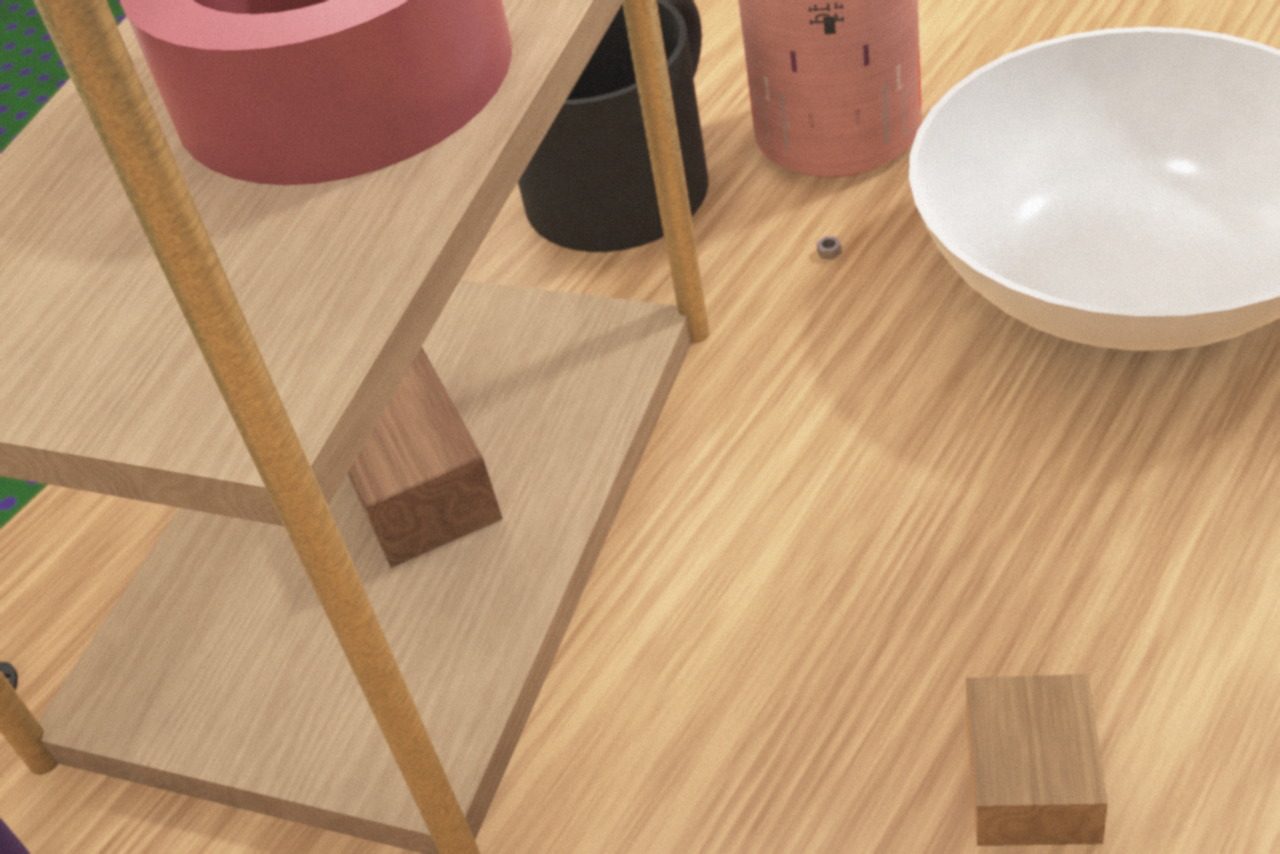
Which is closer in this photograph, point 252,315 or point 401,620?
point 252,315

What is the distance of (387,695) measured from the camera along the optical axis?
45.4 centimetres

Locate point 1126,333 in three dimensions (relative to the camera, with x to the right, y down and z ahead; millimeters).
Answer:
(177, -34, 593)

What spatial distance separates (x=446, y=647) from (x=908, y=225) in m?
0.289

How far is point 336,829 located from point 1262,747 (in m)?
0.304

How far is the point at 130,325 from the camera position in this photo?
1.494 ft

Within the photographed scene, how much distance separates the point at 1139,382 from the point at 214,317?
15.91 inches

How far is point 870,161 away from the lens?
0.739 metres

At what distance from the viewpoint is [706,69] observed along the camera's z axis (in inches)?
32.53

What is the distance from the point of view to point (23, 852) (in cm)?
48.8

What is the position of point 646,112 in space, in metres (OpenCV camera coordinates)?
(0.002, -0.117, 0.605)

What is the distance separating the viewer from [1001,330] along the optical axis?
0.666m

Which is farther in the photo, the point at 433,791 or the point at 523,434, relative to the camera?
the point at 523,434

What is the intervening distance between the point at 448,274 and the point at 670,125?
0.175 meters

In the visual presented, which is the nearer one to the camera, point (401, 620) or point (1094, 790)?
point (1094, 790)

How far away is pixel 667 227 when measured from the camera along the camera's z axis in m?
0.644

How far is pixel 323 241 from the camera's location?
0.469 m

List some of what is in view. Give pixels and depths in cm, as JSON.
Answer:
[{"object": "bowl", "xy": [1113, 186], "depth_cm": 70.9}]
